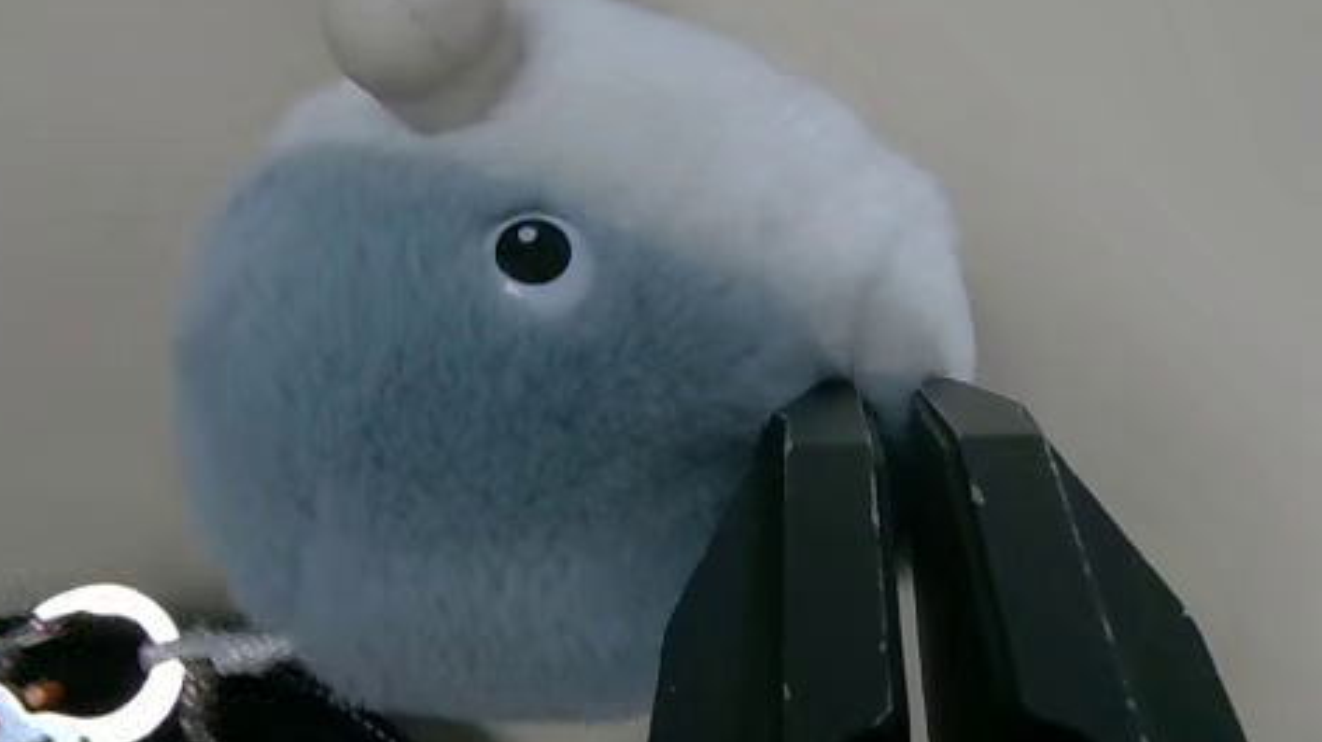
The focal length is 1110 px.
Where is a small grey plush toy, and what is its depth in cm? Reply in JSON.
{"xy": [513, 469], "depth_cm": 9.7}
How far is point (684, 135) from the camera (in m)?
0.100
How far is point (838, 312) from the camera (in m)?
0.093
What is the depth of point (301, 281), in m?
0.099
